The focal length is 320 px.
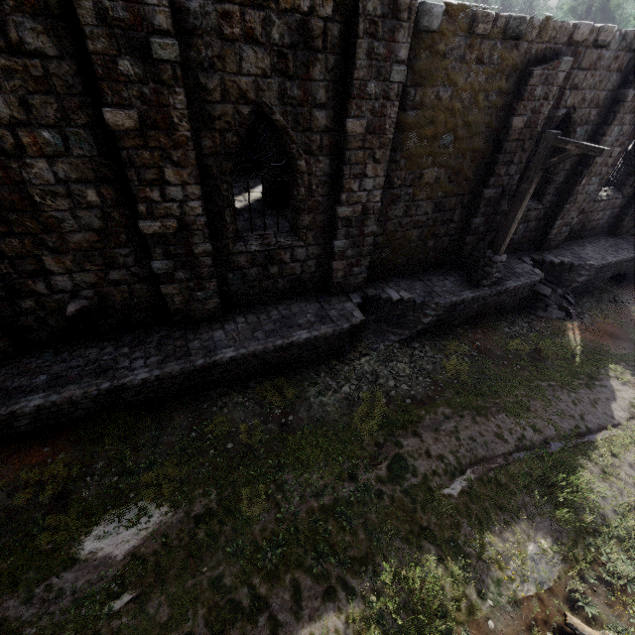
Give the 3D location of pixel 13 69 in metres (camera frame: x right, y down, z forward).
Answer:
(-4.71, -3.84, 4.92)

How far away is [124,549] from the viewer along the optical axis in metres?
5.54

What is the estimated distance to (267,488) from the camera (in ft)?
21.5

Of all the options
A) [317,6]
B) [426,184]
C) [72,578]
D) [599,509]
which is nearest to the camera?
[72,578]

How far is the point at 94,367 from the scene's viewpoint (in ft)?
24.6

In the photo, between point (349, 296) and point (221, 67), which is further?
point (349, 296)

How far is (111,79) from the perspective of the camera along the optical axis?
5.16 meters

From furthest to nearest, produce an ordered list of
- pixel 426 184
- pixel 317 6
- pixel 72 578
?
pixel 426 184, pixel 317 6, pixel 72 578

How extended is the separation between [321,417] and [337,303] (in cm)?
364

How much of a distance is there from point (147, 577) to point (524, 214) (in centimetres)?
1528

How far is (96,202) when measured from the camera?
6.43 meters

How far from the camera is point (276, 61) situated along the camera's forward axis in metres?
6.15

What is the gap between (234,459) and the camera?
263 inches

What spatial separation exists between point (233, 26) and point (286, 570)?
9615 millimetres

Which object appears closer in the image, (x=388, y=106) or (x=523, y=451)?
(x=388, y=106)

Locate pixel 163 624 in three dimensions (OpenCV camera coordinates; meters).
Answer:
(-2.38, 4.75, 4.91)

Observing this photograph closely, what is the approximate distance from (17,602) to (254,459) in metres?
4.06

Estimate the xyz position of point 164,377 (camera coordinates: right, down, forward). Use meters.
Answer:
(-3.60, 1.41, 7.45)

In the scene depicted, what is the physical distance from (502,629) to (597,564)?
255 cm

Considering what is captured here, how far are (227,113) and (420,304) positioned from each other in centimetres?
746

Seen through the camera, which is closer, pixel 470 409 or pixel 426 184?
pixel 470 409

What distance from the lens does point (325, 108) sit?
23.1ft

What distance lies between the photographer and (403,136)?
324 inches
